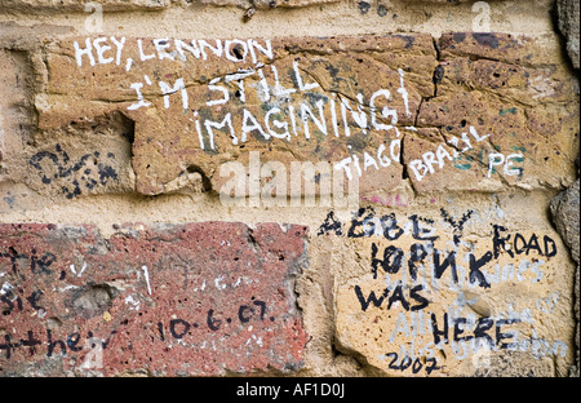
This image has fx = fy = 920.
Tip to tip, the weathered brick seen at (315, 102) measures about 0.220m.
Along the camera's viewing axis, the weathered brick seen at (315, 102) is 0.377m out.
